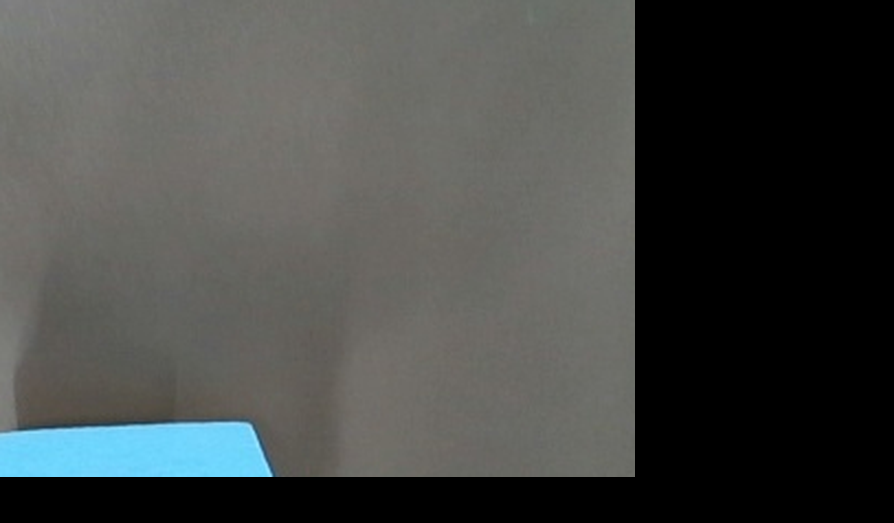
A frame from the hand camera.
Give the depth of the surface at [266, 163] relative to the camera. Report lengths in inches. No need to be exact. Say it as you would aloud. Eight inches
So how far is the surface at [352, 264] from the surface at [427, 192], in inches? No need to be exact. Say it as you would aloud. One inch
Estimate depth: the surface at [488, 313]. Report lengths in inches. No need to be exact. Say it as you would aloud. Eight inches
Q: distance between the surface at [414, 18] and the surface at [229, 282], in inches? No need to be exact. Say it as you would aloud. Three inches
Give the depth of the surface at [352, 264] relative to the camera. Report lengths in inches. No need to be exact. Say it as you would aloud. Eight inches
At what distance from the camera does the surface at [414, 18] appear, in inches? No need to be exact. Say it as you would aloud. Eight inches
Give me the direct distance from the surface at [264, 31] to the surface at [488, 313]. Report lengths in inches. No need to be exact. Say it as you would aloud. Three inches
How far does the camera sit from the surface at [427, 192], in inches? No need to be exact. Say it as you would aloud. Eight inches
